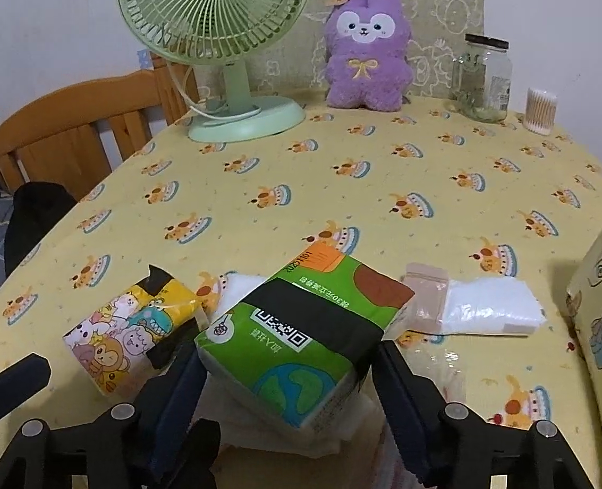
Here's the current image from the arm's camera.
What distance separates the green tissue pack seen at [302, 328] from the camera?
4.2 inches
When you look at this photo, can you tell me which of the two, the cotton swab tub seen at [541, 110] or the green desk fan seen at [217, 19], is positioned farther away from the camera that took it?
the cotton swab tub
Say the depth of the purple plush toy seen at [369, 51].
16.7 inches
